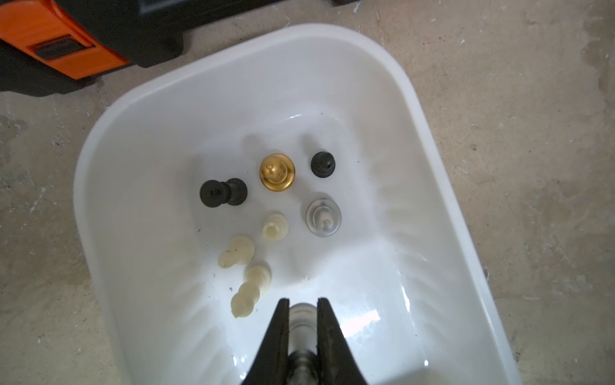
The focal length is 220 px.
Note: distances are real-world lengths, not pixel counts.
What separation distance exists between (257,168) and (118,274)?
94mm

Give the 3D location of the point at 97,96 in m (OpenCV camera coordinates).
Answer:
(-0.163, -0.068, 0.169)

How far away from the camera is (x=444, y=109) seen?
0.163 m

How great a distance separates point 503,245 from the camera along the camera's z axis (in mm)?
158

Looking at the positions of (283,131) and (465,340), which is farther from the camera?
(283,131)

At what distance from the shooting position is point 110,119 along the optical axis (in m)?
0.100

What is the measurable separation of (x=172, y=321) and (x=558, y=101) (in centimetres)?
29.9

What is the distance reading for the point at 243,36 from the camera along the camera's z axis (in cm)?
16.7

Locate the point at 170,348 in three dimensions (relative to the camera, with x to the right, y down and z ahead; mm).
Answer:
(-73, 81, 116)

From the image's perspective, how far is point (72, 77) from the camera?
0.474ft

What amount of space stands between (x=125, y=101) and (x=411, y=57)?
0.608 feet

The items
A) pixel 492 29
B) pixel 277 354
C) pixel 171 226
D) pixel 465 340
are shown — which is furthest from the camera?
pixel 492 29

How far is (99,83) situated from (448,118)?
27.1 centimetres

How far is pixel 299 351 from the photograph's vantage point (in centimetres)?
7.3

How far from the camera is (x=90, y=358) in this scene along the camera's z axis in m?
0.161

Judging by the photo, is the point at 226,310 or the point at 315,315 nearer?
the point at 315,315

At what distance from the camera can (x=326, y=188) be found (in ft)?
0.520
